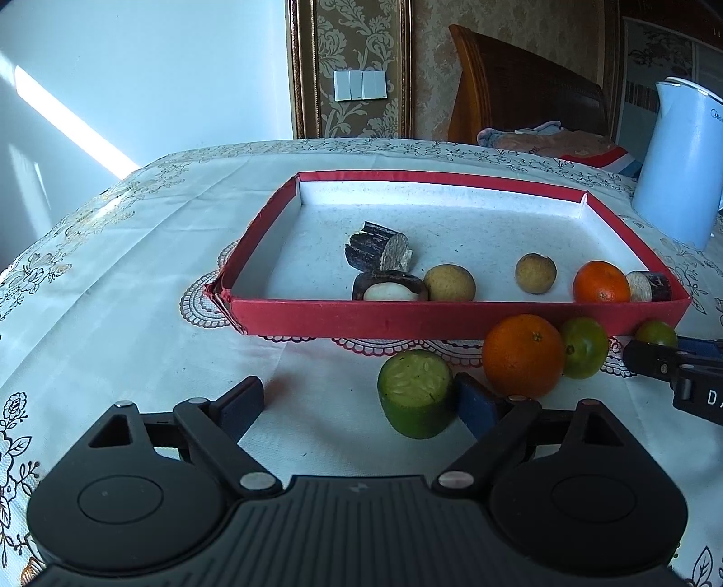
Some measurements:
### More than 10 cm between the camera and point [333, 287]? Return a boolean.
true

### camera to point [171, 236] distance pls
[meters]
It's 0.294 m away.

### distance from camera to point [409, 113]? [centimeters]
The depth is 96.5 cm.

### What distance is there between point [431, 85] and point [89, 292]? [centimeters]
Somewhere around 118.9 cm.

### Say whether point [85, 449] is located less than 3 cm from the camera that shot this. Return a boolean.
false

